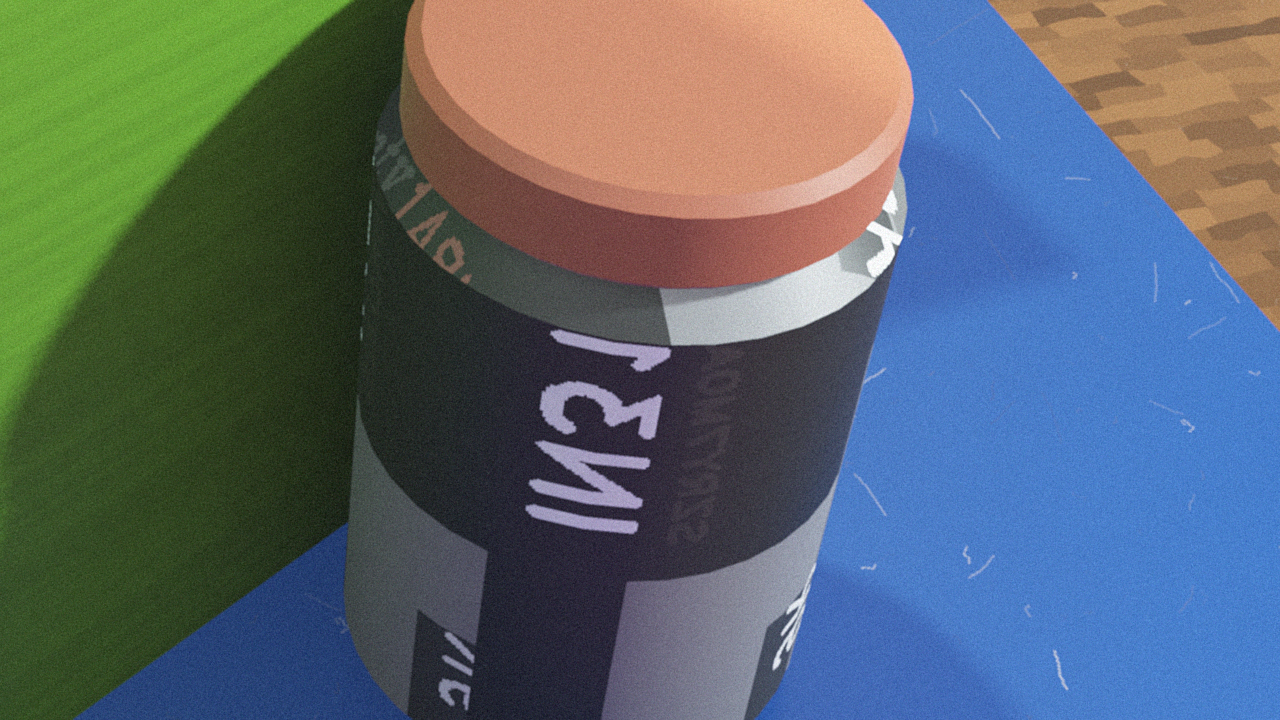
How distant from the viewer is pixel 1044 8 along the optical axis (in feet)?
5.558

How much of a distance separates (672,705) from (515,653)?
0.026 m

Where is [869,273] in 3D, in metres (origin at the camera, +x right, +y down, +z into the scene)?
(0.030, -0.011, 0.311)

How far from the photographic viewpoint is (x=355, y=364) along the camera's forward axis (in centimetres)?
37.1

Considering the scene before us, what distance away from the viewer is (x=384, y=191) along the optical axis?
12.28 inches

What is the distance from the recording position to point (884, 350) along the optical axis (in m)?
0.446

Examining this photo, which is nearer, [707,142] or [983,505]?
[707,142]

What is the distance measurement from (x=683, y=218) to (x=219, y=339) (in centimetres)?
8.3

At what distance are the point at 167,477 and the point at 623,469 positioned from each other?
0.244ft

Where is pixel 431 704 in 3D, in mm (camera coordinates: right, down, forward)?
(-31, 51, 354)

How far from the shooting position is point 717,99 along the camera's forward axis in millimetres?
303

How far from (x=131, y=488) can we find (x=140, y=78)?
71mm

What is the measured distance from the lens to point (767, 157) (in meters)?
0.295

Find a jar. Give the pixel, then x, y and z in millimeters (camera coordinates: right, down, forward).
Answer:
(614, 347), at (-3, -2, 297)

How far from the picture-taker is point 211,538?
36.4 centimetres

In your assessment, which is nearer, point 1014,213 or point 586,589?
point 586,589

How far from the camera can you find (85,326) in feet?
1.021

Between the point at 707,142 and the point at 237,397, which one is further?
the point at 237,397
